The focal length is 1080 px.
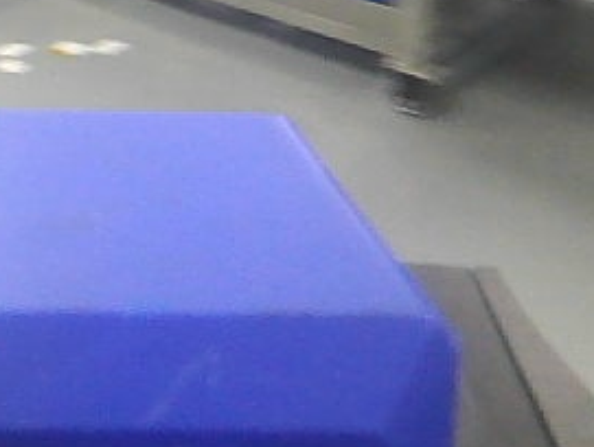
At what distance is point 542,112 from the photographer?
7.243ft

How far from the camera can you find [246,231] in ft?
0.303

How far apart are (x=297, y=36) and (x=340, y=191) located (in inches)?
93.13

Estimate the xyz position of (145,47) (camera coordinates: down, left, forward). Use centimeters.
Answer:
(-38.9, 33.0, 236.5)

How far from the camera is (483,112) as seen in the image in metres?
2.196

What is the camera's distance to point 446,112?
2.192 meters

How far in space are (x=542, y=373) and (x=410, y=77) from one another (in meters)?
2.089

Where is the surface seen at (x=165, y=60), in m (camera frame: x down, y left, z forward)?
(-0.350, 0.279, 2.311)

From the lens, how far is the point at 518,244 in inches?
73.05

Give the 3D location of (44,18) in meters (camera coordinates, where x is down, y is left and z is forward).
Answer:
(-0.477, 0.585, 2.459)

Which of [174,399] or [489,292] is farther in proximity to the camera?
[489,292]

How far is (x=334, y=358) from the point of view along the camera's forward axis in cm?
7.7

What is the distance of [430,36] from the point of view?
214.2cm

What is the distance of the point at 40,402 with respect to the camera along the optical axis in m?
0.072

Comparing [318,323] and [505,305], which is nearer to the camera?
[318,323]

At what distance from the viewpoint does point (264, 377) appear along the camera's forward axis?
76 mm

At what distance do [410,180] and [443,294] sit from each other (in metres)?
1.884

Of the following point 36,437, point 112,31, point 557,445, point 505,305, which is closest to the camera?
point 36,437

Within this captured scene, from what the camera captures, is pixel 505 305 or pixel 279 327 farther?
pixel 505 305

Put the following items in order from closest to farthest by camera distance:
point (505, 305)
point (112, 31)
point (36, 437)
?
point (36, 437) → point (505, 305) → point (112, 31)

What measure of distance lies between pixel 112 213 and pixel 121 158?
1.4 cm

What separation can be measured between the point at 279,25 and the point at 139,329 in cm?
243.6
